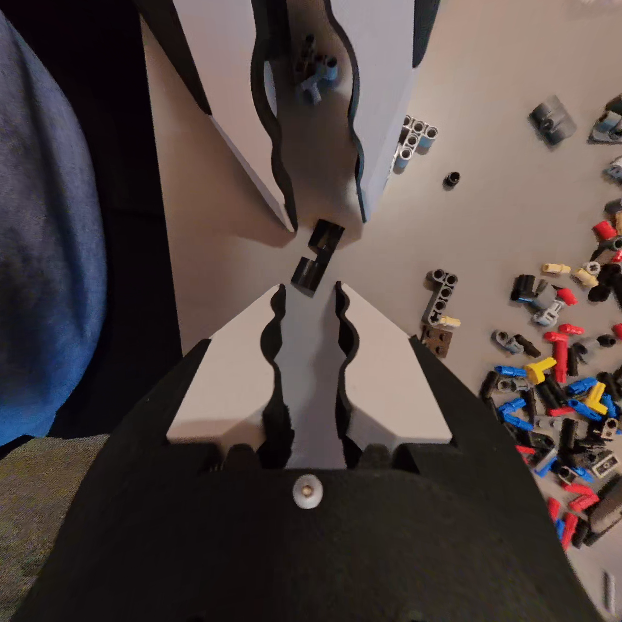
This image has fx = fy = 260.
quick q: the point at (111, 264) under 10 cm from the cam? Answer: no
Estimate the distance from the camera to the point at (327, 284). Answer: 15.6 cm
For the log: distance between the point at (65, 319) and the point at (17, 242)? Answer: 6.3 cm
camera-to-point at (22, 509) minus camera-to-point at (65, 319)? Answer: 74.2 cm
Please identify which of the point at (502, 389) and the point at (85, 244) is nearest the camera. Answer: the point at (502, 389)
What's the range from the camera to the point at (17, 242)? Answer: 15.7 cm
